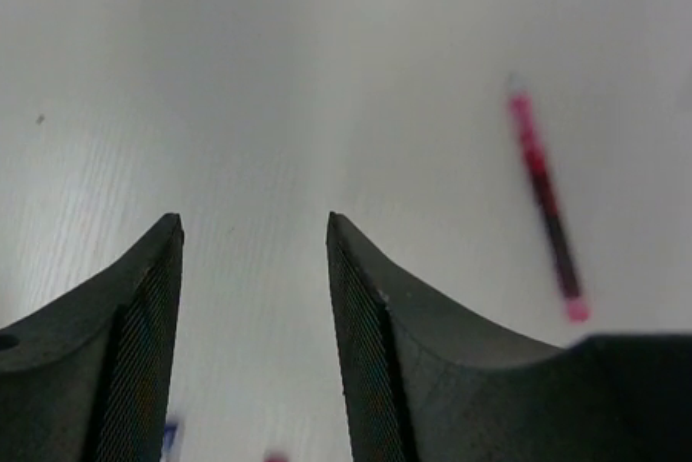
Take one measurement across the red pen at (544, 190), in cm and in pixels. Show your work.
Real span ≈ 12.4 cm
Edge pixels: (512, 76), (581, 321)
Span in the image = √((581 − 512)² + (321 − 76)²) = 255 px
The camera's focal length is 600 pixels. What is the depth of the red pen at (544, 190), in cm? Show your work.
Depth = focal length × real span / span in the image = 600 × 12.4 / 255 = 29.2 cm
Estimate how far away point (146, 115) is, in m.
0.297
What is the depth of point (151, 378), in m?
0.104
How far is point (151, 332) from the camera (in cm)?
10.4
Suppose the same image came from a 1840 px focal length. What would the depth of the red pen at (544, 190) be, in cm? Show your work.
Depth = focal length × real span / span in the image = 1840 × 12.4 / 255 = 89.5 cm
